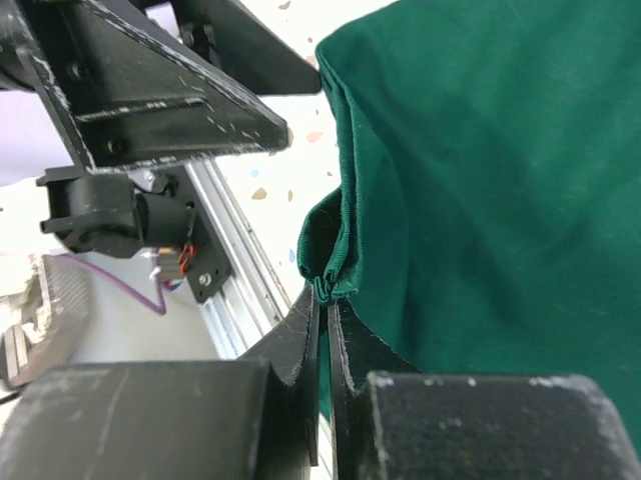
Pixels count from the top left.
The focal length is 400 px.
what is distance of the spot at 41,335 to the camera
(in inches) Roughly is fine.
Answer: The z-distance from the camera to the spot at 41,335 is 26 in.
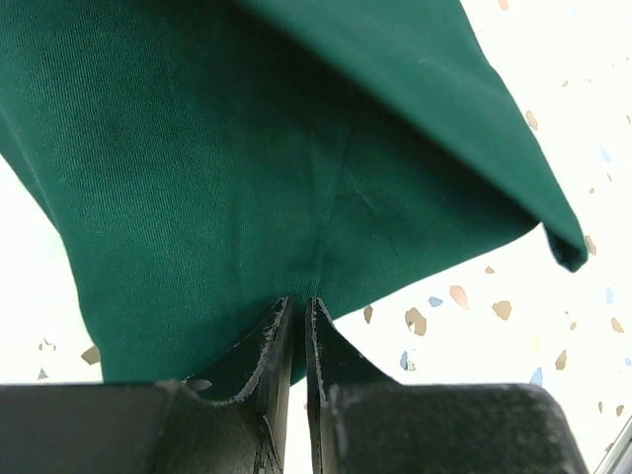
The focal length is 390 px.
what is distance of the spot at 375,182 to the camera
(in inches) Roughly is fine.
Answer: The z-distance from the camera to the spot at 375,182 is 8 in.
